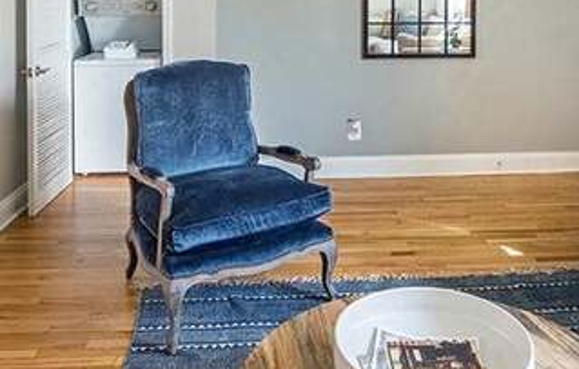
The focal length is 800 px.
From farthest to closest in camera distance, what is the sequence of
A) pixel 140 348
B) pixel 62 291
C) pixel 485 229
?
pixel 485 229 > pixel 62 291 > pixel 140 348

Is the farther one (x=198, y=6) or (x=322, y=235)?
(x=198, y=6)

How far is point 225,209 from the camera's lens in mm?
3090

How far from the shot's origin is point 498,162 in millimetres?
5759

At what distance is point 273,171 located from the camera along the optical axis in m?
3.54

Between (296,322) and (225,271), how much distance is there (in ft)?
3.28

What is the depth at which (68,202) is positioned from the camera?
509cm

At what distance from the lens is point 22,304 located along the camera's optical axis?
3.45 meters

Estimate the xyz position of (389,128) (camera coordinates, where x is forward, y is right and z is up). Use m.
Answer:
(5.68, 0.71, 0.40)

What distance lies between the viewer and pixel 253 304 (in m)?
3.39

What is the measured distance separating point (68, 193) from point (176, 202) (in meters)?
2.42

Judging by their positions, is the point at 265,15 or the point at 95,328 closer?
the point at 95,328

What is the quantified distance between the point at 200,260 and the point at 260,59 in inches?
107

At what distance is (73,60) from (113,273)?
2458 mm

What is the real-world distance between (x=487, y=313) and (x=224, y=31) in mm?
3830

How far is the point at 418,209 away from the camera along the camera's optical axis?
4.82 metres

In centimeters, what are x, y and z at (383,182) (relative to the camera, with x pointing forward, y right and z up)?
(555, 65, 1)

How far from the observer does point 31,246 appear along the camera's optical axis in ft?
13.9

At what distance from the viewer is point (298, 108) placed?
18.4ft

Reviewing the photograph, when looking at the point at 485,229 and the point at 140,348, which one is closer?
the point at 140,348

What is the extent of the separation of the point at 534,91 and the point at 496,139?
0.43 m

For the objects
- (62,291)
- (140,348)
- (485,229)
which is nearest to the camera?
(140,348)

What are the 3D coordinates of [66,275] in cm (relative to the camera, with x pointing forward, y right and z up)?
(380, -102, -41)
